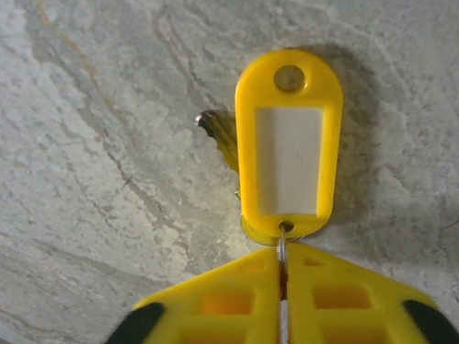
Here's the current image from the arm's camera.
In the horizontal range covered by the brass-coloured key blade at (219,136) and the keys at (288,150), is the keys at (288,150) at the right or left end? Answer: right
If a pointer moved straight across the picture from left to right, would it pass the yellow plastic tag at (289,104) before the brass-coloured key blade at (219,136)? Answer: no
